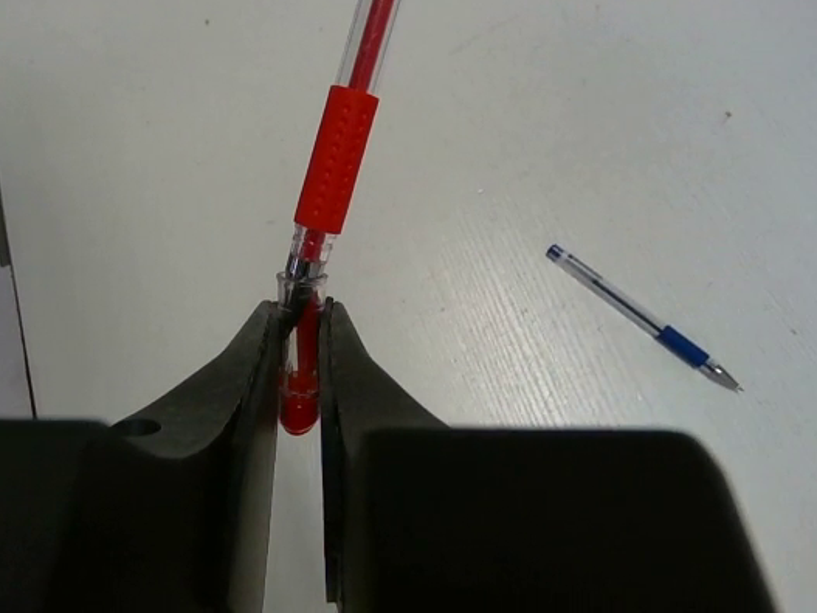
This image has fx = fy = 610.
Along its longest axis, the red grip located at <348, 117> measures 2.8 centimeters.
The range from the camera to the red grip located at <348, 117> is 11.8 centimeters.
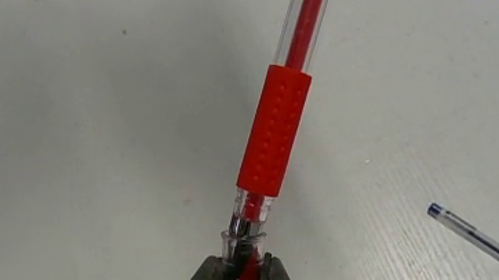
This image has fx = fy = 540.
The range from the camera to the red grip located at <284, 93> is 11.8 centimeters.
